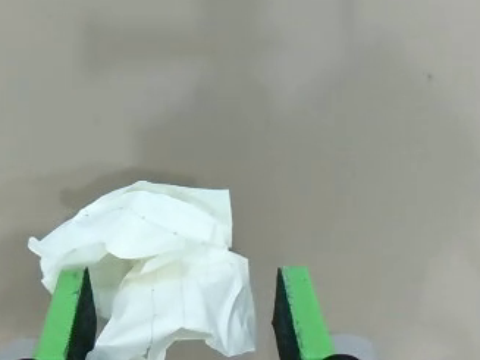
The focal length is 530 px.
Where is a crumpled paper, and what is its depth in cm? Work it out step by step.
Location: (157, 291)
Edge pixels: (119, 188), (166, 351)
Size in the image = √((166 - 119)² + (351 - 188)²) = 170 px
True size ≈ 4.4 cm
Distance = focal length × true size / size in the image = 530 × 4.4 / 170 = 13.7 cm
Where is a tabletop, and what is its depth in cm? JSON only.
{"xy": [341, 5], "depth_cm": 15.3}
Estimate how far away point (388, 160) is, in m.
0.16
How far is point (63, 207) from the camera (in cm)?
16.7
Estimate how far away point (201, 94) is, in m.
0.16
